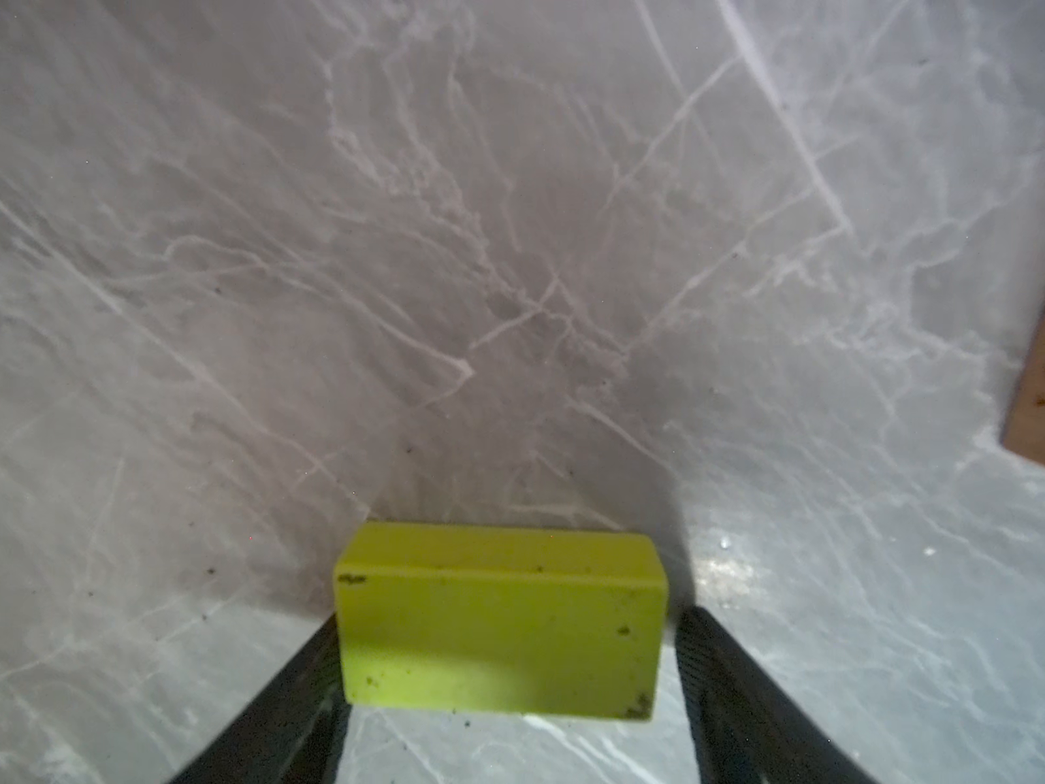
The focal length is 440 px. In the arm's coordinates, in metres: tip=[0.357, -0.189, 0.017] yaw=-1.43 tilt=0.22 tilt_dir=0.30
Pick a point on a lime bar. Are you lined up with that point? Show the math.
Lime bar: at (499, 636)
Going straight down, the gripper lands at: (516, 639)
Gap right in the picture ~ -0.002 m
Gap up in the picture ~ 0.011 m
Picture right, in the arm's axes = (cos(yaw), sin(yaw)) = (cos(-1.43), sin(-1.43)) = (0.140, -0.990)
Picture up, in the arm's axes = (-sin(yaw), cos(yaw)) = (0.990, 0.140)
Move = gap right * picture right + gap up * picture up = -0.002 * (0.140, -0.990) + 0.011 * (0.990, 0.140) = (0.011, 0.004) m
Target = tip + move = (0.357, -0.189) + (0.011, 0.004) = (0.368, -0.185) m
Distance to move = sqrt(0.011**2 + 0.004**2) = 0.012 m
Lined up (within 0.02 m)? 0.012 < 0.02, so yes
